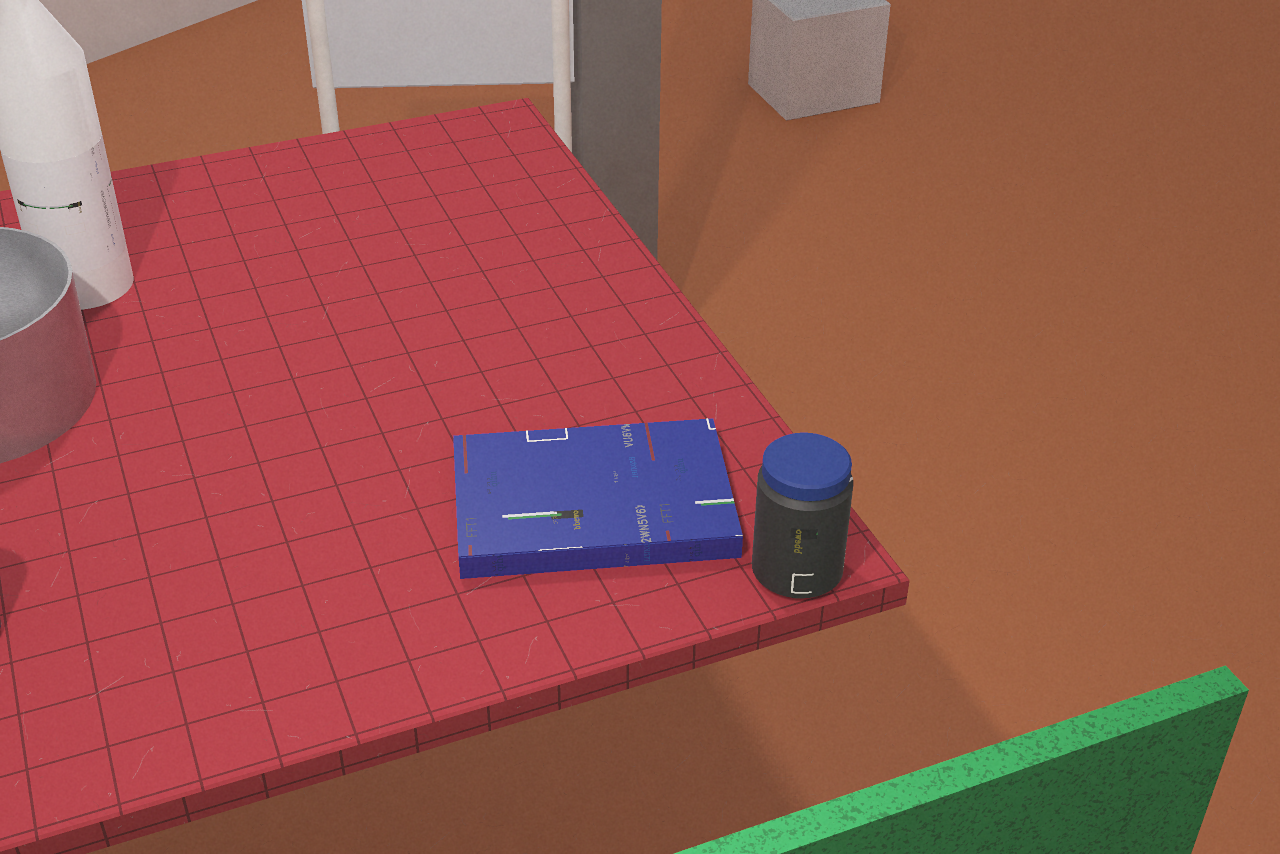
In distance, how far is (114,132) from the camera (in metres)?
3.760

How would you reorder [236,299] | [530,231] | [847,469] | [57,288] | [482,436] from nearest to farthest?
[847,469], [482,436], [57,288], [236,299], [530,231]

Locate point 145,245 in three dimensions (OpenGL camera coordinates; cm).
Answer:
(-49.2, 18.1, -159.0)

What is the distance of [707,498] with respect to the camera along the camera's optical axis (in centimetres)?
125.8

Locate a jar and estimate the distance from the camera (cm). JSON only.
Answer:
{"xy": [802, 515], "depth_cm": 114.3}

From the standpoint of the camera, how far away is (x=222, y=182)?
1691 mm

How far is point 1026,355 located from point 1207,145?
1038 mm

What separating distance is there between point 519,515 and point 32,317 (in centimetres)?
52.7

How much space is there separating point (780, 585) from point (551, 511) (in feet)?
0.620

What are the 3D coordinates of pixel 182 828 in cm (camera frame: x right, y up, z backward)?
(-62.4, -54.8, -218.1)

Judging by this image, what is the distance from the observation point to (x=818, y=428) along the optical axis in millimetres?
2890

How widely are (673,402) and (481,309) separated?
229 millimetres

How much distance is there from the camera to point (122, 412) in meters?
1.376

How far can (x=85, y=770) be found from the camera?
1.067 metres

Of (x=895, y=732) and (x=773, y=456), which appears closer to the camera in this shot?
(x=773, y=456)

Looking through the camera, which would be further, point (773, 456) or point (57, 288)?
point (57, 288)

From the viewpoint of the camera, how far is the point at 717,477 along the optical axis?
1.278 meters

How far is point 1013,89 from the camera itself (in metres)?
3.975
